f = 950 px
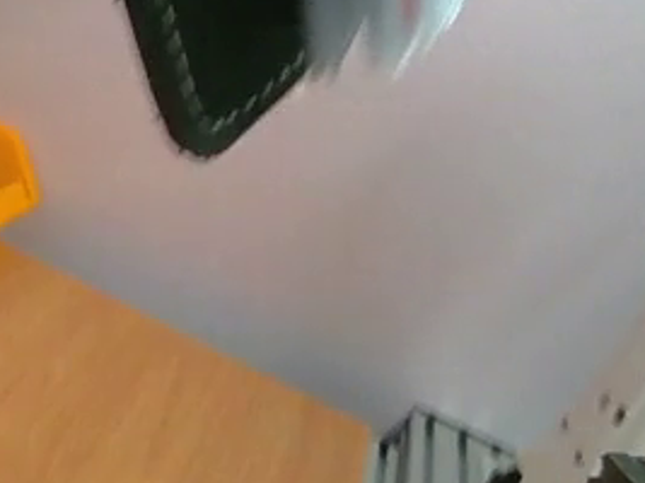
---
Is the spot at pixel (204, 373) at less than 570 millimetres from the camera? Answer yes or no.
No

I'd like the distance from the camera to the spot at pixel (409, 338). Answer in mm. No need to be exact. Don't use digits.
Eight hundred thirty-four millimetres

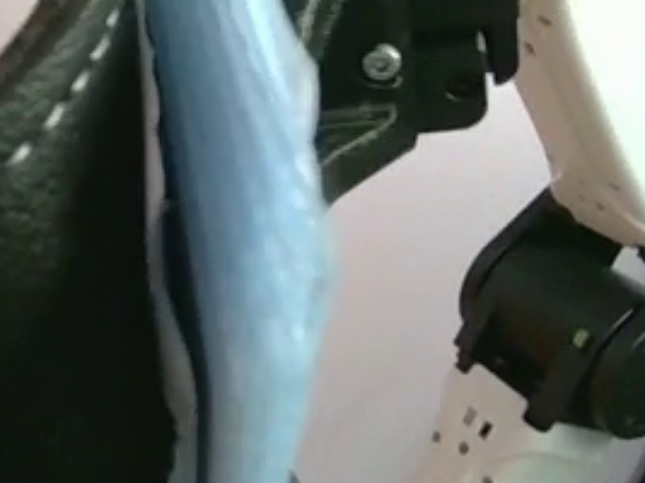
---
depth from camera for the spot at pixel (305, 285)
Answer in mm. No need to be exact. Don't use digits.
Sixty-four millimetres

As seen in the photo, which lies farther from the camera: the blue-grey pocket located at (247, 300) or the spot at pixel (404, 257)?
The spot at pixel (404, 257)

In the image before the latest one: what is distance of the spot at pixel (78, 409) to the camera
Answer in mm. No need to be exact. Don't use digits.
Six hundred forty-two millimetres

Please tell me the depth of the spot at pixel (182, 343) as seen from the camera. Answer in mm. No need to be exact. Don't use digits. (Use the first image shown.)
Seven hundred seventy-seven millimetres

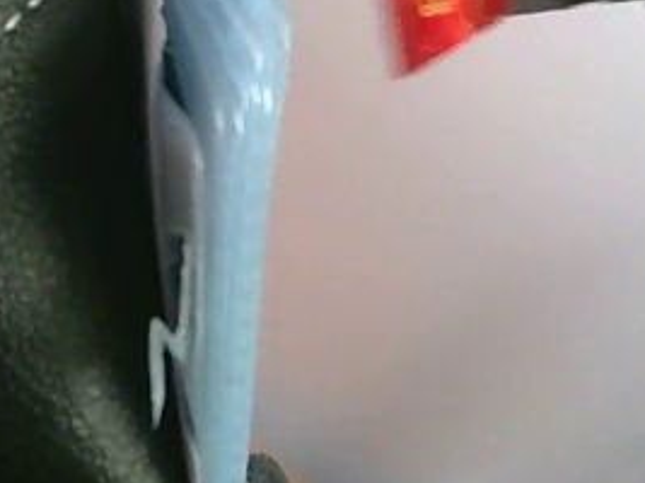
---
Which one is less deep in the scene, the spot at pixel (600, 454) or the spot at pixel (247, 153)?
The spot at pixel (247, 153)

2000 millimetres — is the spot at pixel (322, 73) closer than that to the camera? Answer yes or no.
Yes

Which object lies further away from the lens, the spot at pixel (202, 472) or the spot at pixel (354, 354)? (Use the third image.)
The spot at pixel (354, 354)

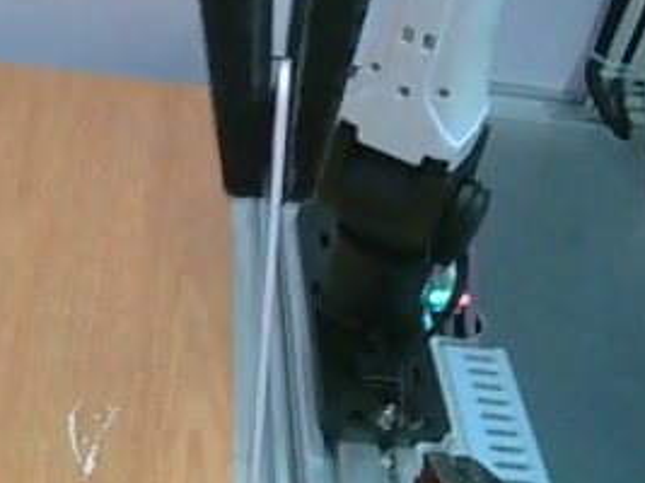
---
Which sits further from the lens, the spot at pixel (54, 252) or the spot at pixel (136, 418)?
The spot at pixel (54, 252)

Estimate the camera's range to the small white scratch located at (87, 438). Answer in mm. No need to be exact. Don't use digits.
Four hundred eighty-four millimetres

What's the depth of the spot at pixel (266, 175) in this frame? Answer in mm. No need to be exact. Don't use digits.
One hundred twenty-eight millimetres

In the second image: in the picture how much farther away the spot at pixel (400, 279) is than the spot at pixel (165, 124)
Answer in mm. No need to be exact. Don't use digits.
Seven hundred twenty-seven millimetres

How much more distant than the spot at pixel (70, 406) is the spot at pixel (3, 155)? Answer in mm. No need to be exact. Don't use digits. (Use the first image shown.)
One hundred sixty-four millimetres

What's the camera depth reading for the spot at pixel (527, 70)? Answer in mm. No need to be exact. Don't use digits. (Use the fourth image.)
Eight hundred fifty-two millimetres

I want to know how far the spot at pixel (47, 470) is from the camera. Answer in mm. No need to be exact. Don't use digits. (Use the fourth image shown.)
Four hundred sixty-three millimetres

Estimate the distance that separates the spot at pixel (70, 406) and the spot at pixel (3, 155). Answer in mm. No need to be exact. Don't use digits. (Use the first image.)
Two hundred seventy-three millimetres

